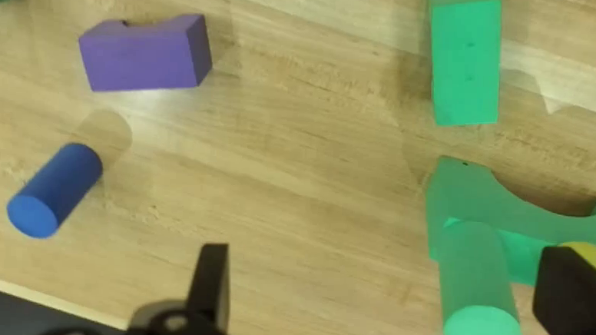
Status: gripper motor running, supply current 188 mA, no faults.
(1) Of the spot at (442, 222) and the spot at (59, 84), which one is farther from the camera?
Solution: The spot at (59, 84)
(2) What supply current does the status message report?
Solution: 188 mA
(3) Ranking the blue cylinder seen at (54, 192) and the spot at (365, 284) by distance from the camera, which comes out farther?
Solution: The spot at (365, 284)
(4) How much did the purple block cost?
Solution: The photo doesn't show its price, so I can't tell.
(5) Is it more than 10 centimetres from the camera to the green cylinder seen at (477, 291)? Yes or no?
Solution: Yes
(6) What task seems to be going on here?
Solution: Handling toy blocks with a gripper
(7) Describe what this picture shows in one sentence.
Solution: Colored blocks in purple, blue and green lie on a light wooden surface, with dark gripper fingers at the bottom edge.
